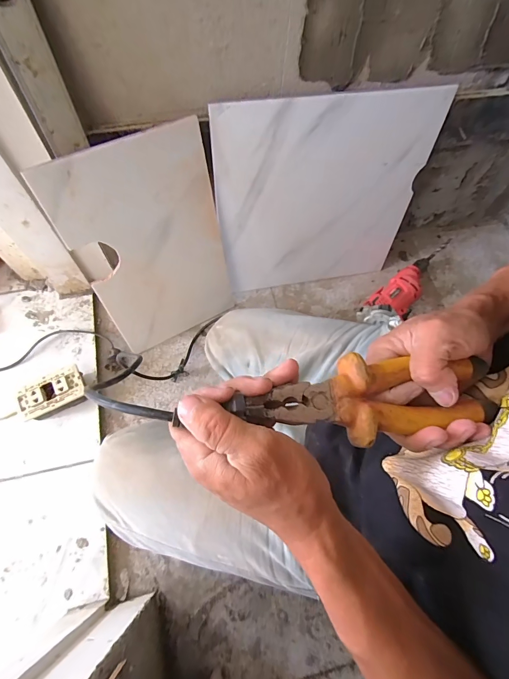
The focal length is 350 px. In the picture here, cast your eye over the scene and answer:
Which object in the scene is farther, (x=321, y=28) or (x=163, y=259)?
(x=163, y=259)

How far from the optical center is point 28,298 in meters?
0.78

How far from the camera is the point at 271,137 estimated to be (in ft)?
1.80

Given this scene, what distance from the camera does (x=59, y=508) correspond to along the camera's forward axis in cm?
61.7

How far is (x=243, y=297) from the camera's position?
2.706 feet

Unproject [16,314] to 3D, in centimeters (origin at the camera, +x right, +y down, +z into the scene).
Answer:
(-51.4, -5.4, 75.7)

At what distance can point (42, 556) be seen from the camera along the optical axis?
0.59m

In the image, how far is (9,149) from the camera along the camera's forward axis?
0.47 metres

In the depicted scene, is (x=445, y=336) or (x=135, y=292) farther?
(x=135, y=292)

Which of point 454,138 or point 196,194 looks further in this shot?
point 454,138

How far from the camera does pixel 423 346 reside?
25.4cm

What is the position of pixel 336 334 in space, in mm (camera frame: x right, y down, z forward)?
(125, -7, 530)

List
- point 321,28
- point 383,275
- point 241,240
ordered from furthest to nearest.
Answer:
point 383,275, point 241,240, point 321,28

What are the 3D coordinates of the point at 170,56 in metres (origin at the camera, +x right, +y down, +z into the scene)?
(-0.110, -0.369, 0.458)

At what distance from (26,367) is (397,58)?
0.85 meters

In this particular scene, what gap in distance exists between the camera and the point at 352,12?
1.491 feet

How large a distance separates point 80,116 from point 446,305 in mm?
839

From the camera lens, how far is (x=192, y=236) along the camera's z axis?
0.64m

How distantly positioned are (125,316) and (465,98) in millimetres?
701

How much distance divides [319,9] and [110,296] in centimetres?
51.1

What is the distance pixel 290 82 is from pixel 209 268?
0.34m

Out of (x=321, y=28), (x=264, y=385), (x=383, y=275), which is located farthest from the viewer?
(x=383, y=275)

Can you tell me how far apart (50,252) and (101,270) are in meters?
0.11
